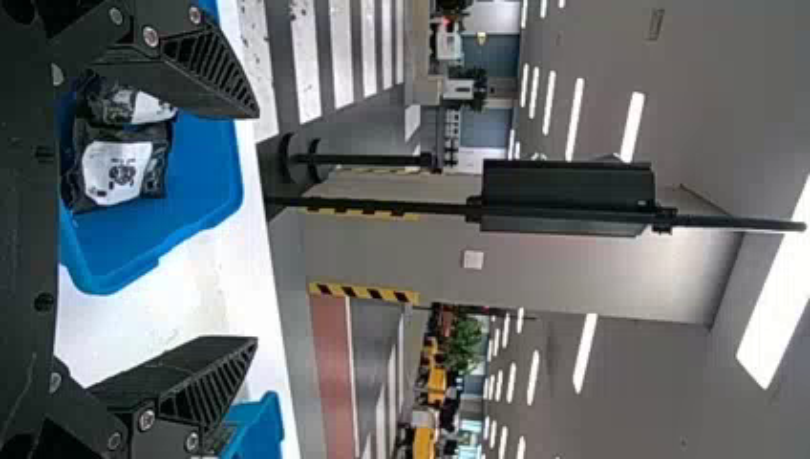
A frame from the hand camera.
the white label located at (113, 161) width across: 5 cm.
